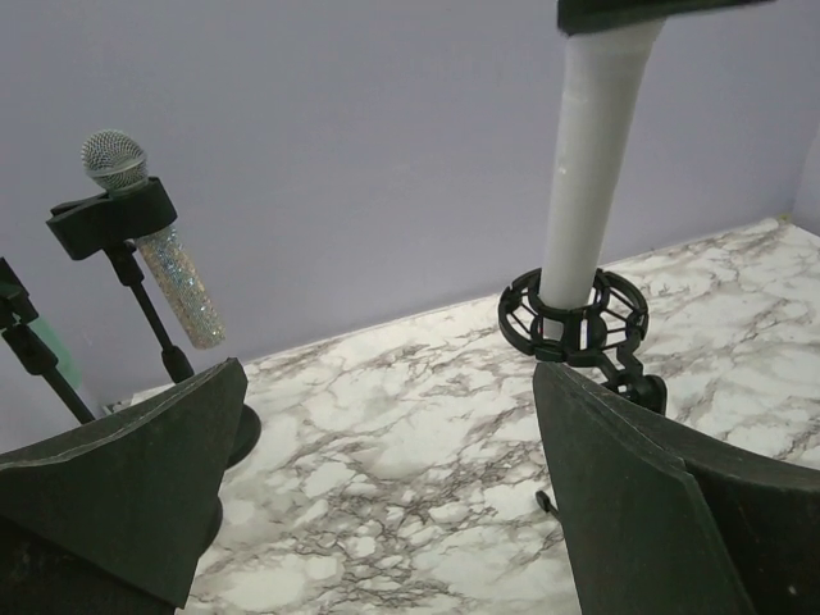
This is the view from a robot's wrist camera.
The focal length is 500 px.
Measured along the approach axis, the fingertips are short of the white microphone located at (605, 63) by 14 cm.
Measured sideways from the fingers, the position of the white microphone located at (605, 63) is 9 cm to the right.
